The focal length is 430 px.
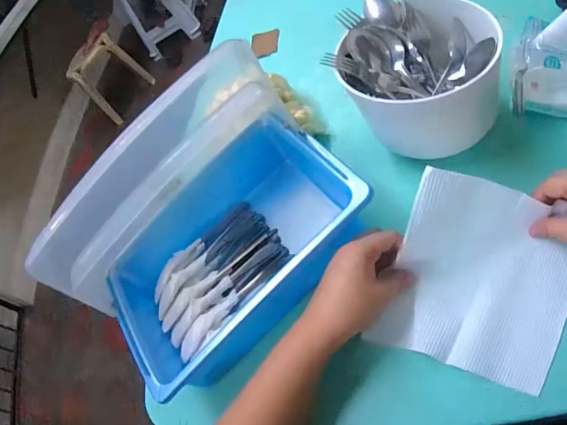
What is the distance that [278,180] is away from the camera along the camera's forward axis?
0.552 metres

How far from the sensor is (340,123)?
575mm

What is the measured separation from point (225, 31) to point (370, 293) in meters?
0.665

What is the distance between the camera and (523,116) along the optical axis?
0.438 meters

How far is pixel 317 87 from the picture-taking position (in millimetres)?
625

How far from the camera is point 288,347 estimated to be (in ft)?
1.142

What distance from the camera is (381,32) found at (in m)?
0.439

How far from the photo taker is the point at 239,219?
0.547m

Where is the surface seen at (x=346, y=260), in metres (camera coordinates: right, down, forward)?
(0.056, 0.042, 0.374)

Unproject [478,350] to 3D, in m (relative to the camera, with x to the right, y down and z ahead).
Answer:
(0.173, 0.127, 0.342)

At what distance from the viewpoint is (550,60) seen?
1.146 ft

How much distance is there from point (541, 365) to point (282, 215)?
0.343 metres

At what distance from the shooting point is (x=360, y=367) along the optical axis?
1.273ft

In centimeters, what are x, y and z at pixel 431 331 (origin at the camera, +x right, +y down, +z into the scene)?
(13.6, 11.3, 37.0)
